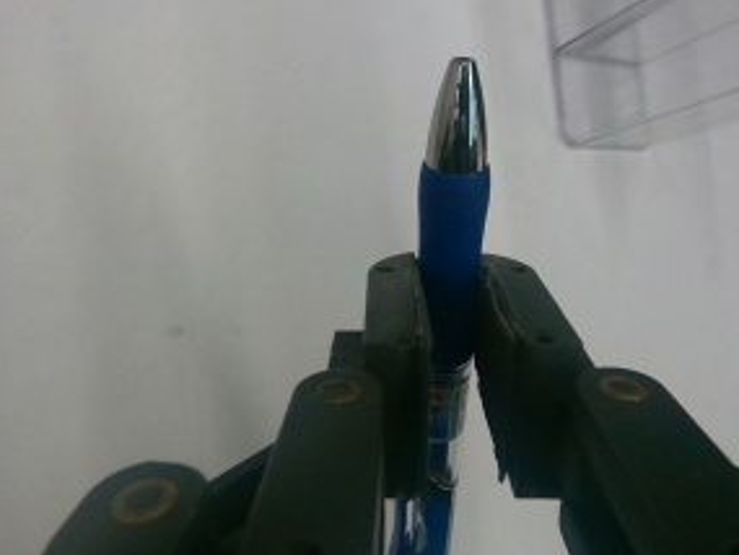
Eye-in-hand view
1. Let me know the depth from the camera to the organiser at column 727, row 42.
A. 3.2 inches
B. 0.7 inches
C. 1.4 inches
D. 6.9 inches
D
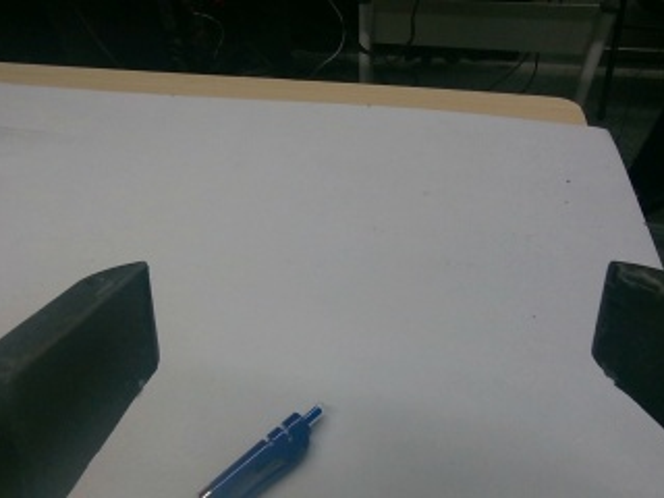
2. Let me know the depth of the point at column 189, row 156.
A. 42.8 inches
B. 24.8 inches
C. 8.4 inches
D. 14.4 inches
D
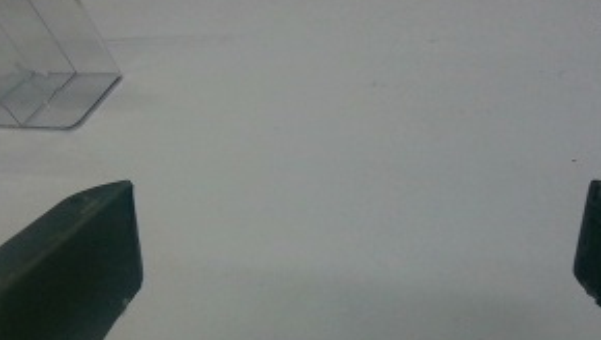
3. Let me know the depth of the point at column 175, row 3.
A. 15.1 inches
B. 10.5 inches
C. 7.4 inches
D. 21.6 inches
A
